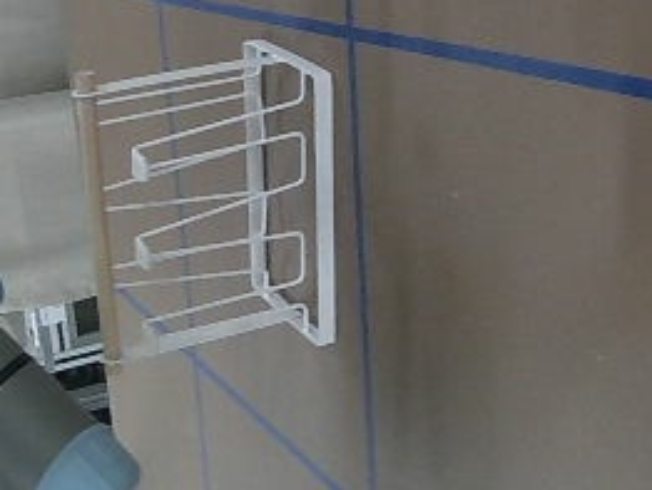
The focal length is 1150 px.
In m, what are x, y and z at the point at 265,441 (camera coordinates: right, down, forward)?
(-0.061, 0.197, 1.148)

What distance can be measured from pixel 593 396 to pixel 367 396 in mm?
290

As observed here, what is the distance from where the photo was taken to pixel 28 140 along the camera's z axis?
207.9cm

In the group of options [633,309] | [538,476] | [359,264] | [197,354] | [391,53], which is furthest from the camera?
[197,354]

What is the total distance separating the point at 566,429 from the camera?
2.230 feet

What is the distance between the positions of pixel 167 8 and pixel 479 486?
0.595 meters

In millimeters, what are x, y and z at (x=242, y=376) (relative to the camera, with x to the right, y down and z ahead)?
(-85, 134, 1160)

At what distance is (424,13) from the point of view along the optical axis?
28.48 inches

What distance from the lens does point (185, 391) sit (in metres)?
1.351

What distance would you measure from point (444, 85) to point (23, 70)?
4.959 feet

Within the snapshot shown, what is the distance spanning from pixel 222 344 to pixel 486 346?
503 millimetres

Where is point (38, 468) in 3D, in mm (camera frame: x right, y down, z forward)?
(-166, 129, 653)

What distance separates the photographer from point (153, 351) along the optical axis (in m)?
0.938

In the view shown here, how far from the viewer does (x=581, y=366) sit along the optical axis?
2.150ft

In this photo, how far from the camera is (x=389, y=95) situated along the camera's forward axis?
30.79 inches

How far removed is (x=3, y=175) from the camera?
6.821 ft

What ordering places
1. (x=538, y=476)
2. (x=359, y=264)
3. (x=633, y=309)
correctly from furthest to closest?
(x=359, y=264) > (x=538, y=476) > (x=633, y=309)

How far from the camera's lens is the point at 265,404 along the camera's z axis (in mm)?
1126

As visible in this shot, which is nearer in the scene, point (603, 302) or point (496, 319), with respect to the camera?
point (603, 302)

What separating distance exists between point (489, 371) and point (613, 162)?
0.197 m

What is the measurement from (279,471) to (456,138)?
511 mm

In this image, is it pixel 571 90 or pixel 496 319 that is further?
pixel 496 319

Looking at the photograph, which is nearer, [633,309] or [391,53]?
[633,309]
